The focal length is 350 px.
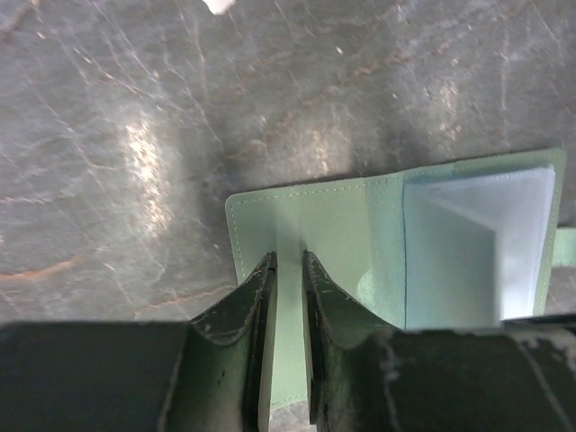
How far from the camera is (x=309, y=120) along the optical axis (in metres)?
0.140

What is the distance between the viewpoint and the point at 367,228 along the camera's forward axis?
159 millimetres

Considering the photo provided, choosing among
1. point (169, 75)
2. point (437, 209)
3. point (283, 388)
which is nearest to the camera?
point (169, 75)

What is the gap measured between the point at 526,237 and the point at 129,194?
0.177m

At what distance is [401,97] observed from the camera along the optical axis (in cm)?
14.5

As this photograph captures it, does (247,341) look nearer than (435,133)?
Yes

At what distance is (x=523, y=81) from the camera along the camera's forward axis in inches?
6.05

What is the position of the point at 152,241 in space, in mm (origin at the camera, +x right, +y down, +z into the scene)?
(-57, 10, 142)

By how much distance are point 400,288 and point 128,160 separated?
5.24 inches

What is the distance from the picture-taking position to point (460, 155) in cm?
15.8

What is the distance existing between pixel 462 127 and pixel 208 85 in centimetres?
10.9

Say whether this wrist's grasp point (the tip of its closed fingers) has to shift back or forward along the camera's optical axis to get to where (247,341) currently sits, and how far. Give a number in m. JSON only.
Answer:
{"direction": "back", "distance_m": 0.087}

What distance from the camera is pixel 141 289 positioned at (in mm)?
147

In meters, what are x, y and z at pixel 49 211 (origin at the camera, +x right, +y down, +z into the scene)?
(-0.091, -0.002, 0.131)

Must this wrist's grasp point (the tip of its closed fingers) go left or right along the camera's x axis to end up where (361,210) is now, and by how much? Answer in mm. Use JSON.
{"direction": "right", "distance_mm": 32}

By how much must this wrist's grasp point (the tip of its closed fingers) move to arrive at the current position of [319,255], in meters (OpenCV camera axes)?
(0.014, -0.003, 0.008)

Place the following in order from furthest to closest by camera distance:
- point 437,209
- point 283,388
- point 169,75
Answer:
point 283,388 > point 437,209 > point 169,75

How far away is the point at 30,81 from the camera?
0.388 feet

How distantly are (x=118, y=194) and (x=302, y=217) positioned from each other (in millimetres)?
74

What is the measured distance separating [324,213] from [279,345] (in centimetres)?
6.7

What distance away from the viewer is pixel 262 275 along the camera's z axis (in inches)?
4.58

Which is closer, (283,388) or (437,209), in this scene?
(437,209)

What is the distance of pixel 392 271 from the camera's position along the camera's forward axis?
167 millimetres

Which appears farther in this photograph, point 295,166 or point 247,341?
point 295,166

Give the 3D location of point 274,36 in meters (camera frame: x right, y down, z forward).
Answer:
(-0.007, -0.067, 0.129)

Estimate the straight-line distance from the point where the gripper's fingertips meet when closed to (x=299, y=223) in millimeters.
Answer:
18

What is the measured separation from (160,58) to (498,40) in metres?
0.136
